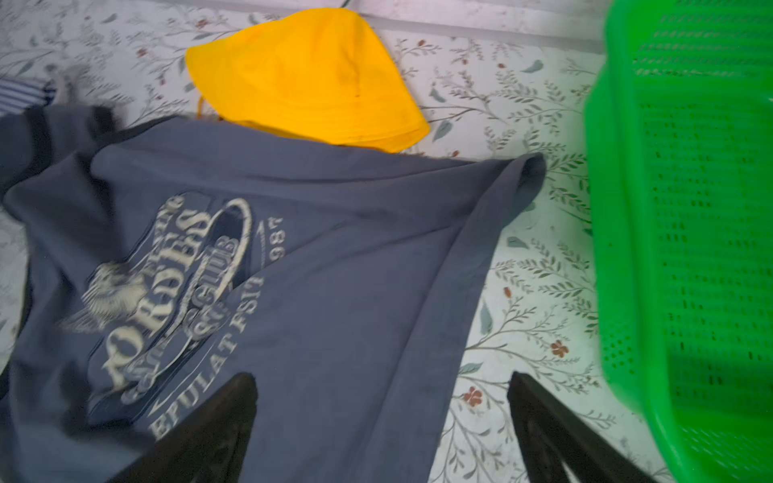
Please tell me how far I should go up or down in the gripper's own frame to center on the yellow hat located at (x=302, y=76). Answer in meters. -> up: 0.101
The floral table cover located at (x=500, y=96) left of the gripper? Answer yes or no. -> No.
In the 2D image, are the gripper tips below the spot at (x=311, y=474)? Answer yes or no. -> No.
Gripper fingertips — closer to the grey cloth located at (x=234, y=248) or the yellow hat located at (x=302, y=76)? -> grey cloth
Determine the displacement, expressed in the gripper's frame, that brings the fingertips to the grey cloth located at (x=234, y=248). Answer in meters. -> left: 0.164, down: 0.062, forward: 0.204
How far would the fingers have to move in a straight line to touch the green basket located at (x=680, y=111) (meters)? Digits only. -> 0.418
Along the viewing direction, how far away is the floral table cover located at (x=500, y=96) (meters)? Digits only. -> 0.320
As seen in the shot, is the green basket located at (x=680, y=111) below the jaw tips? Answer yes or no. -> No.
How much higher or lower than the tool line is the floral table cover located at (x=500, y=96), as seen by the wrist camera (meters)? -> up: 0.081
